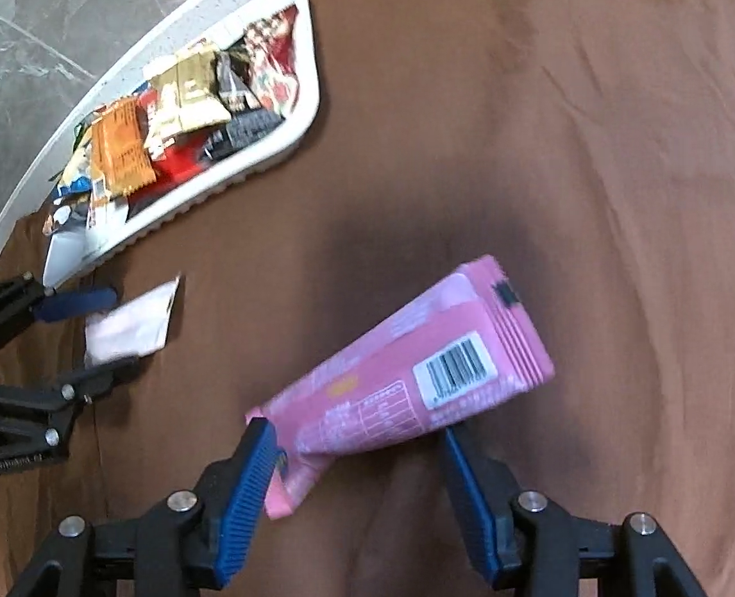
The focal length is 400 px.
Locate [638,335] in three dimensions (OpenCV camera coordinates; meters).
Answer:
(0.098, 0.012, 0.116)

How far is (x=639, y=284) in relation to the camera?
4.73 inches

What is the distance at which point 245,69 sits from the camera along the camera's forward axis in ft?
0.674

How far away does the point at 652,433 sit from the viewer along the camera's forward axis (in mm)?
104

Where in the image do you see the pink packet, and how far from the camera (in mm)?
(405, 381), 110 mm

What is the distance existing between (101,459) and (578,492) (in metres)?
0.282

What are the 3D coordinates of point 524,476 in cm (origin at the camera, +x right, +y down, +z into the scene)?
(5.6, 6.2, 11.9)

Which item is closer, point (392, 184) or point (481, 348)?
point (481, 348)

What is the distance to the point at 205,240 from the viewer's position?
21.5 cm

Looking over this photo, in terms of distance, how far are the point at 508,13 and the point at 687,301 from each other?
181 mm

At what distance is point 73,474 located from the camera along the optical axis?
21.9 centimetres

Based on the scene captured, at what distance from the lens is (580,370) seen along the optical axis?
122 millimetres

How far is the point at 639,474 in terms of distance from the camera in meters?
0.102

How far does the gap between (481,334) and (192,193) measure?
166 millimetres

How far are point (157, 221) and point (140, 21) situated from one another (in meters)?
0.219

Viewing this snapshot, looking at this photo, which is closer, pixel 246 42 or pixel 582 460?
pixel 582 460

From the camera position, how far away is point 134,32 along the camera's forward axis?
25.0cm

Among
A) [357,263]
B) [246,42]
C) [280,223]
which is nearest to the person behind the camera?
[357,263]
